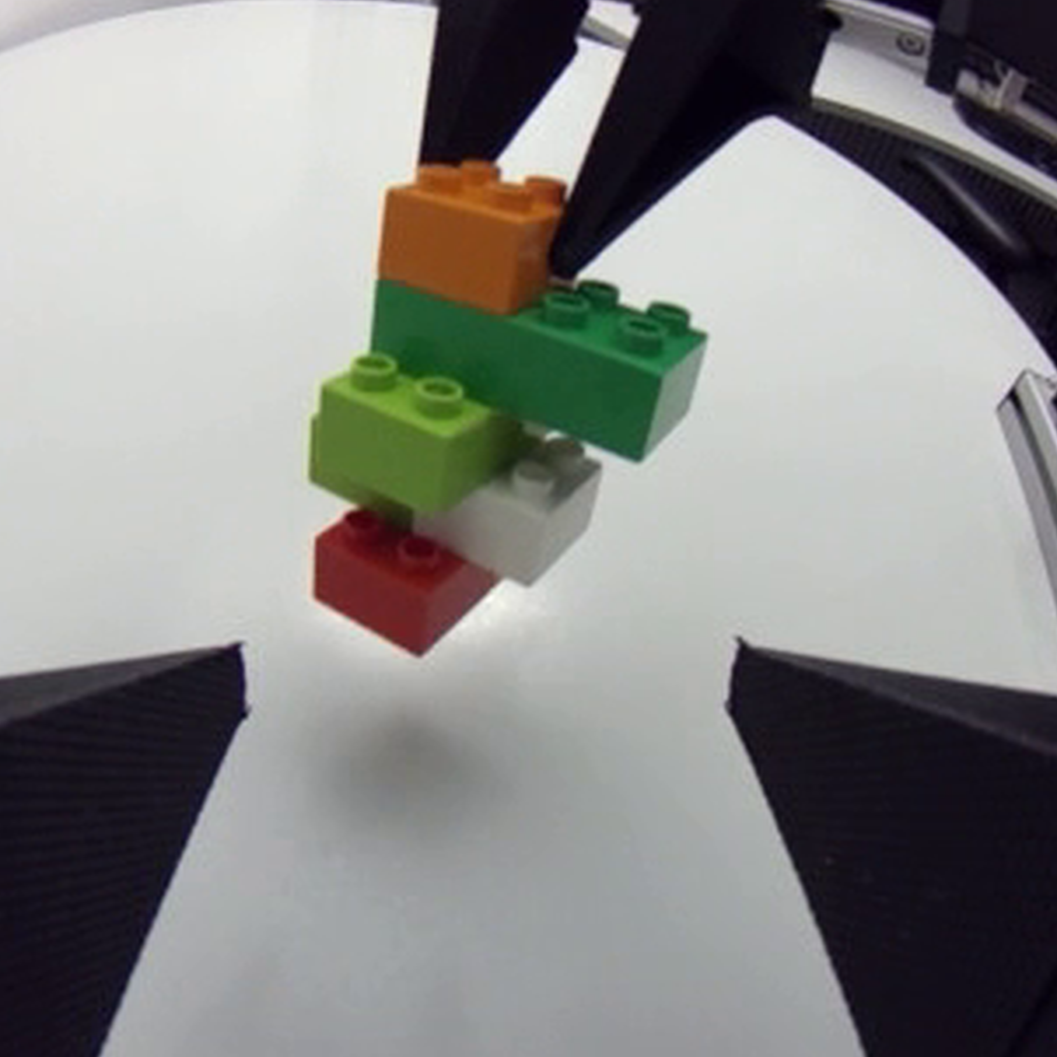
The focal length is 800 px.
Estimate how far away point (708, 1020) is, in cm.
18.4
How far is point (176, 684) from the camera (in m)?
0.090
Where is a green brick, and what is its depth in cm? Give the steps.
Position in the image: (582, 365)
Endpoints: (511, 411), (551, 292)
Size in the image = √((551 - 511)² + (411 - 292)²) = 126 px
Actual size ≈ 2.4 cm
Depth = focal length × actual size / size in the image = 800 × 2.4 / 126 = 15.2 cm
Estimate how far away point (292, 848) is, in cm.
20.3
